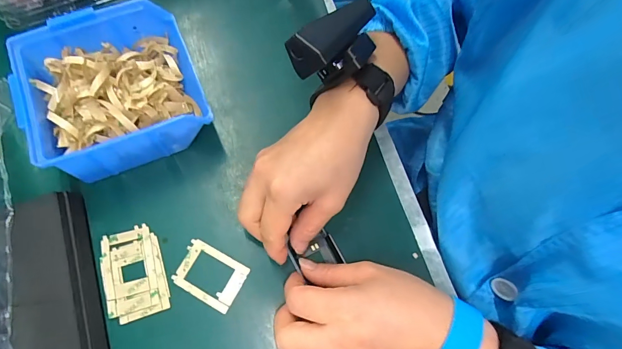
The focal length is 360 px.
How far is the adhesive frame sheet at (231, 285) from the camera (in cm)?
29.2
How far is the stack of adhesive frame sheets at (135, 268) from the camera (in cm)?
29.0
